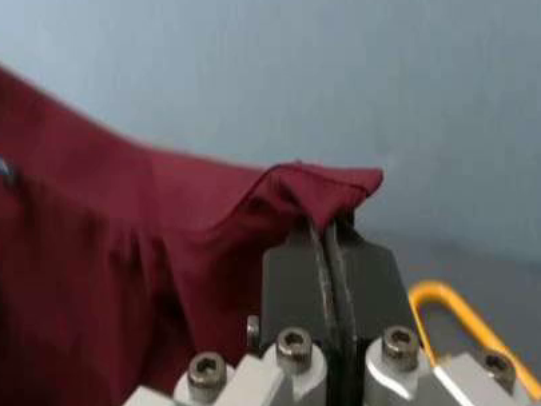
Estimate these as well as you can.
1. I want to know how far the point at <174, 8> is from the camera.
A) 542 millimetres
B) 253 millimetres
A) 542 millimetres
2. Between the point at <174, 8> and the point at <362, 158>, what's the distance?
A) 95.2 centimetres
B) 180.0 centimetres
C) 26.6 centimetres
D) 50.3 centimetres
C) 26.6 centimetres
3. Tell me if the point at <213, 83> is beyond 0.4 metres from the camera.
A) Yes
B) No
A) Yes
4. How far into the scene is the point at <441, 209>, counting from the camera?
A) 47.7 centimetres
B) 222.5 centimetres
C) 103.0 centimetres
A) 47.7 centimetres
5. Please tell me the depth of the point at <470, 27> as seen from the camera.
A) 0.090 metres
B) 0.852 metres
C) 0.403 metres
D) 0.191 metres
C) 0.403 metres
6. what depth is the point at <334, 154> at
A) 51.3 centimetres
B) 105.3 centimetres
A) 51.3 centimetres
